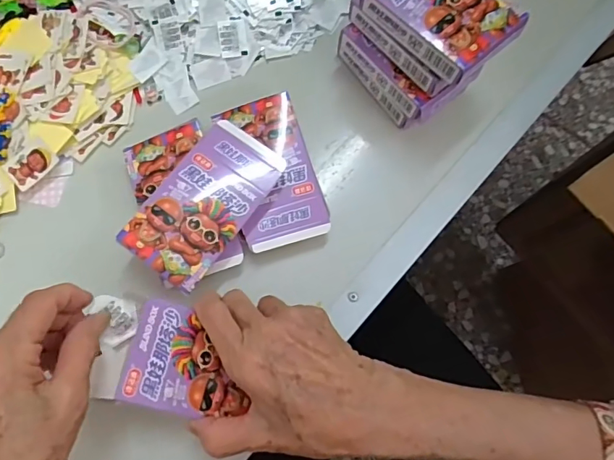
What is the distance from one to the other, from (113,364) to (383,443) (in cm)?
17.4

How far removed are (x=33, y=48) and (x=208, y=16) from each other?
154mm

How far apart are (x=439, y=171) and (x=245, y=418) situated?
0.246 meters

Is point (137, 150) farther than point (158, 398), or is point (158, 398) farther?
point (137, 150)

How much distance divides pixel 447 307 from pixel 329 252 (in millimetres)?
696

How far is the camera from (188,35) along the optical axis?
0.416 m

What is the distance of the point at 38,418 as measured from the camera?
0.790 feet

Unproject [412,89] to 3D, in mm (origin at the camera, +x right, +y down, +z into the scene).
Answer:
(78, -107, 376)

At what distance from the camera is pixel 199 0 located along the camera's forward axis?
41.4 centimetres

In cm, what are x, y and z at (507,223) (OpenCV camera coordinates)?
(29.8, -1.2, 77.2)

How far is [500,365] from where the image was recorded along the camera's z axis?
993 millimetres

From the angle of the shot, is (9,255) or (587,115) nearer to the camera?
(9,255)

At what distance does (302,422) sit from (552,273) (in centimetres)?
57.9

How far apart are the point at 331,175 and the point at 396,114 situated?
7.2 centimetres

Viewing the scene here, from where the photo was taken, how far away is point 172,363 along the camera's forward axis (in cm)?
30.7

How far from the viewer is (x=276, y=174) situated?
355 millimetres

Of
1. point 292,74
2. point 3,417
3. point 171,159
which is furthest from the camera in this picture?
point 292,74

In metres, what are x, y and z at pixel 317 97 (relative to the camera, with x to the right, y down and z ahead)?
(0.008, -0.116, 0.423)

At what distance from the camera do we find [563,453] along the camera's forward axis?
301 mm

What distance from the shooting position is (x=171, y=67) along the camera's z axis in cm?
41.4

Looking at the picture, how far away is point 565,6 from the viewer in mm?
455

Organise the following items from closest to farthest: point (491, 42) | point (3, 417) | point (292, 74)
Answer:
point (3, 417) < point (491, 42) < point (292, 74)

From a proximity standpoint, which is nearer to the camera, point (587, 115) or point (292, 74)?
point (292, 74)
